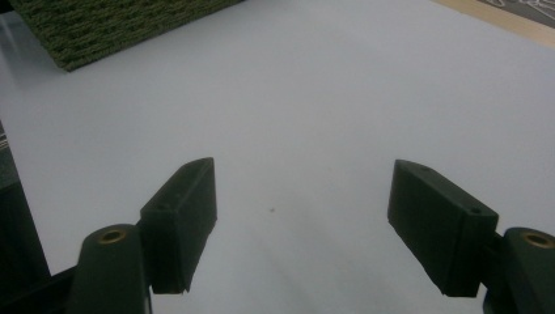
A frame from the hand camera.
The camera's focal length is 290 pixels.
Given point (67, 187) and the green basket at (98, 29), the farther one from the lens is the green basket at (98, 29).
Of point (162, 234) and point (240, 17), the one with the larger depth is point (240, 17).
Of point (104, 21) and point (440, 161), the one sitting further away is point (104, 21).
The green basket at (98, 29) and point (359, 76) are 27 cm apart.
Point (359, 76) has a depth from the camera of 29 cm.
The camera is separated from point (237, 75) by 29 cm.
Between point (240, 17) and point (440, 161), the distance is 29 cm.
